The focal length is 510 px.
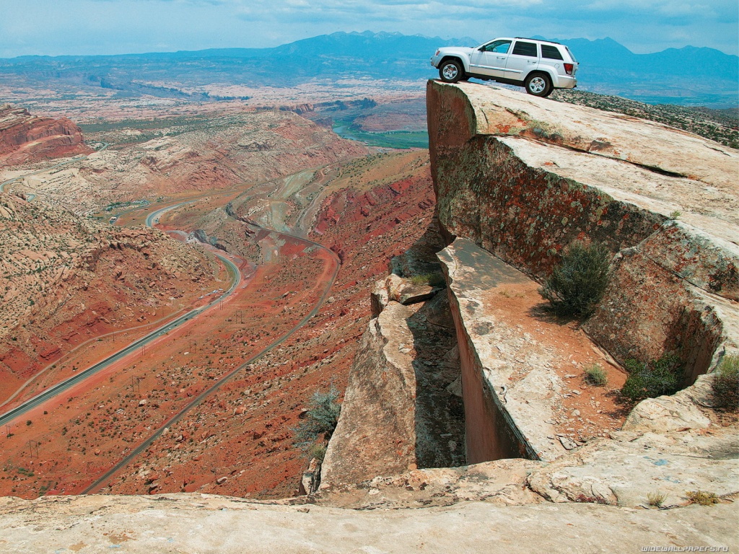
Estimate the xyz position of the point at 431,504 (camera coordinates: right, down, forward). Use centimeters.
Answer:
(61, 225, 501)

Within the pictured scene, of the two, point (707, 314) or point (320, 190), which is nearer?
point (707, 314)

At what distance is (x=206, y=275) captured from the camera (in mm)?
46875

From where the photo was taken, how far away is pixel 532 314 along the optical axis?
28.4 feet

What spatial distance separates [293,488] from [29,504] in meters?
7.79

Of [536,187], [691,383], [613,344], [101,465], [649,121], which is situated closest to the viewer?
[691,383]

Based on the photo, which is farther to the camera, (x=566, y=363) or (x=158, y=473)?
(x=158, y=473)

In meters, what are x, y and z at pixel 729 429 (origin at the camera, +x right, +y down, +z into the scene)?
(3.75, 1.59, 5.28)

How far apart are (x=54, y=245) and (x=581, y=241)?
128 feet

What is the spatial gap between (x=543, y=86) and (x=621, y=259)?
8.08 m

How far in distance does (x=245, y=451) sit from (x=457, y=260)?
384 inches

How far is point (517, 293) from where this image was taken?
9438mm

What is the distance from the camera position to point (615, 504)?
4477 mm

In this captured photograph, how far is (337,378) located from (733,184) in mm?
12509

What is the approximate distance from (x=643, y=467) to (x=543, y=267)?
5384mm

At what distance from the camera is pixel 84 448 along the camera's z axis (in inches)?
828

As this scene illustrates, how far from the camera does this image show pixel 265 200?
6975cm

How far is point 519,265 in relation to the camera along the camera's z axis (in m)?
10.3

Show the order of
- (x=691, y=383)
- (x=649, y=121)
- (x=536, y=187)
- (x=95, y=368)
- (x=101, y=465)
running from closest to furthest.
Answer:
(x=691, y=383), (x=536, y=187), (x=649, y=121), (x=101, y=465), (x=95, y=368)

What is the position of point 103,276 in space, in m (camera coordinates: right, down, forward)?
(-19.80, -0.03, 37.78)

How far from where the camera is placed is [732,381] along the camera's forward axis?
5.40 metres

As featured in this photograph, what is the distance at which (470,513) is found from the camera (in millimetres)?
4551

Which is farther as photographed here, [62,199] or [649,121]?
[62,199]
